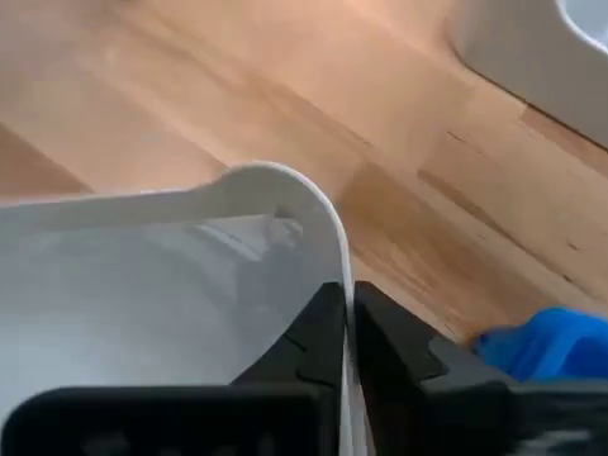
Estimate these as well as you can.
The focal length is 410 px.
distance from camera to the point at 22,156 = 7.3 in
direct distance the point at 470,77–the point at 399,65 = 1.2 in
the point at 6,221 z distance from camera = 6.7 in
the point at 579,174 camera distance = 6.8 in
